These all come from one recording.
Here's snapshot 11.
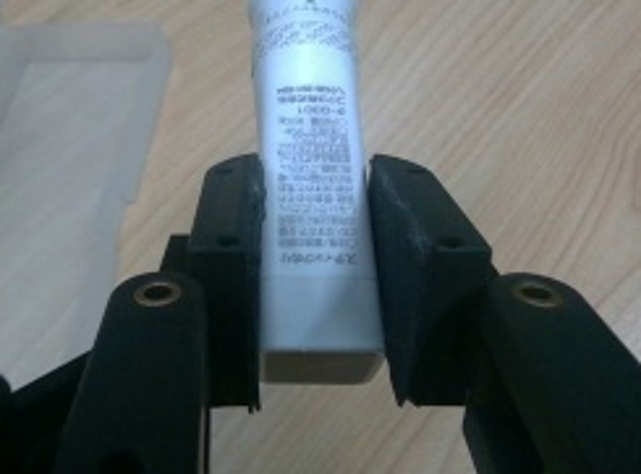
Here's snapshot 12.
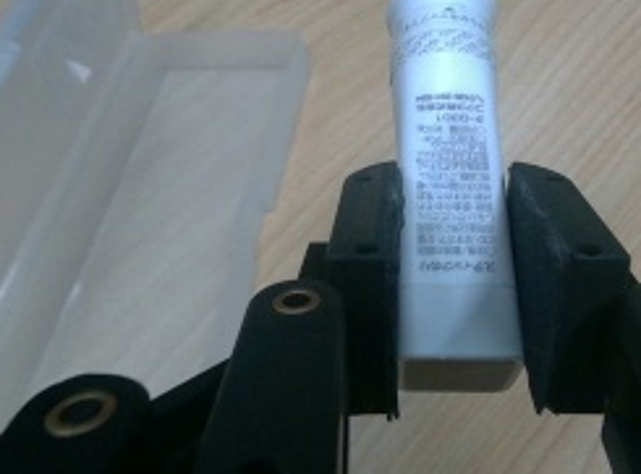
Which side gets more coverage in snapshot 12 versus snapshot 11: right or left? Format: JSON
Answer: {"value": "left"}
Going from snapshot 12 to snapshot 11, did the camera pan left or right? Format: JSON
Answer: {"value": "right"}
